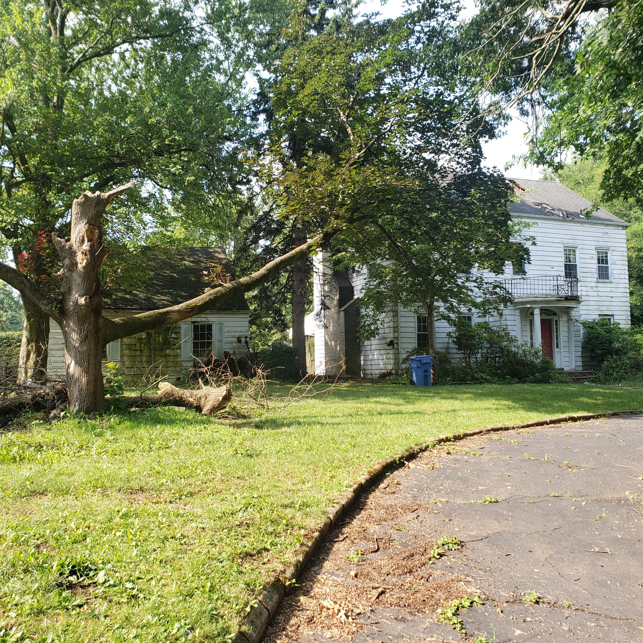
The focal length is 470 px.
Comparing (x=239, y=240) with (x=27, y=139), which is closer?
(x=27, y=139)

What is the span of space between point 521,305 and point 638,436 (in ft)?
45.2

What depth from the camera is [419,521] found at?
4.41 m

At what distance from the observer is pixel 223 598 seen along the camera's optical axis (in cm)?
272

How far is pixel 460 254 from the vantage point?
1464cm

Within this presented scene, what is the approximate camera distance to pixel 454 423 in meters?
9.09

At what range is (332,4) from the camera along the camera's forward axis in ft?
59.8

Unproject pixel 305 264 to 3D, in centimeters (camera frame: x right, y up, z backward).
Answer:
(-67, 232, -1906)

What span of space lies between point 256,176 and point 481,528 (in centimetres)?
1263

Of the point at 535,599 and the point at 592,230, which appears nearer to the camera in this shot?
the point at 535,599

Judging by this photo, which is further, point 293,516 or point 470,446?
point 470,446

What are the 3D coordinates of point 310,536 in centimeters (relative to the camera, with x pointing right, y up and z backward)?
(-9, -171, -373)

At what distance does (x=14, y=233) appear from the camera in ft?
45.2

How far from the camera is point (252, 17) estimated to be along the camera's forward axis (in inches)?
621

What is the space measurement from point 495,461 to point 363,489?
2.41 meters

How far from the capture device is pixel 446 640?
103 inches

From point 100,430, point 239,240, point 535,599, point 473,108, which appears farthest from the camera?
point 239,240

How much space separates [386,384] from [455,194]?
7.41 metres

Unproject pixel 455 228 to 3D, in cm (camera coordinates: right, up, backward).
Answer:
(422, 294, -1480)

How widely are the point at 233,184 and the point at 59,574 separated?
14.5 metres

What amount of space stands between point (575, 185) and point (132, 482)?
50.6 m

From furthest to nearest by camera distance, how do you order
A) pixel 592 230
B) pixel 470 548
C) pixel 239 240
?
pixel 592 230
pixel 239 240
pixel 470 548

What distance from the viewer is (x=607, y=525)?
423cm
